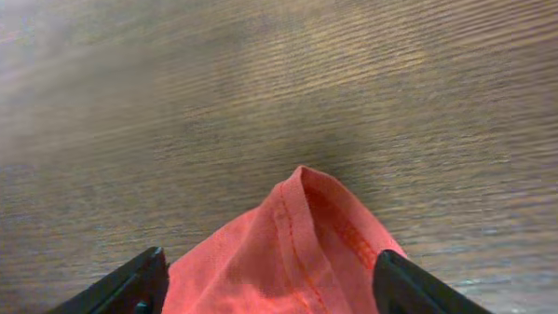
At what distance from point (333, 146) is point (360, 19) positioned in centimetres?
6.7

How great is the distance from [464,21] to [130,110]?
0.172 meters

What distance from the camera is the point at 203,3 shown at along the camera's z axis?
0.564 feet

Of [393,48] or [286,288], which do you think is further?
[393,48]

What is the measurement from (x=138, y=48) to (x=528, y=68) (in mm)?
195

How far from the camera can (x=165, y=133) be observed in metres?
0.157

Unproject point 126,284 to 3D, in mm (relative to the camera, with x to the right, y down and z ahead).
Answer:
(-35, 29, 68)

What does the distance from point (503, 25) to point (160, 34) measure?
0.568ft

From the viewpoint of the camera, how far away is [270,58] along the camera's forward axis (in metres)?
0.154

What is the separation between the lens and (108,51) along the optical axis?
178mm

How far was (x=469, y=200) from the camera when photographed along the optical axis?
0.120 metres

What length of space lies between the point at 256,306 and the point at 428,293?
7.6cm

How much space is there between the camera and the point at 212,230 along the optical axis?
0.455ft

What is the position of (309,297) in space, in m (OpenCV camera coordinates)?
(0.012, 0.055, 0.118)

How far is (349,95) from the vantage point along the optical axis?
14.1 cm

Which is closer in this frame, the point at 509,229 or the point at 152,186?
the point at 509,229

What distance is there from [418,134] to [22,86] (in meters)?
0.235

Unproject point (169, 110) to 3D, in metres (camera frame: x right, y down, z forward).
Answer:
(-0.059, -0.025, 0.160)

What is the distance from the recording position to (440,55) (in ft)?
0.447

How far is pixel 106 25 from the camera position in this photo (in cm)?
18.4

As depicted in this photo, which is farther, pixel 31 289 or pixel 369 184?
pixel 31 289
